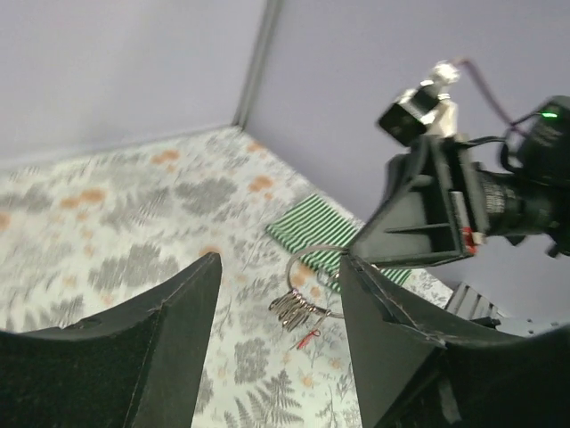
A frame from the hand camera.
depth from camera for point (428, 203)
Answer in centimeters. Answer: I'd say 26.8 cm.
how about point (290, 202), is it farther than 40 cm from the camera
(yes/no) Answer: Yes
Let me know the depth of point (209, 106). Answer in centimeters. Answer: Roughly 90.7 cm from the viewpoint.
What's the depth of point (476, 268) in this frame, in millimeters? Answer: Point (476, 268) sits about 766 mm away.
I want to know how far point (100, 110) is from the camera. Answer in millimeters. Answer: I'd say 681 mm.
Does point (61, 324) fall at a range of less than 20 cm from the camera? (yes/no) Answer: No
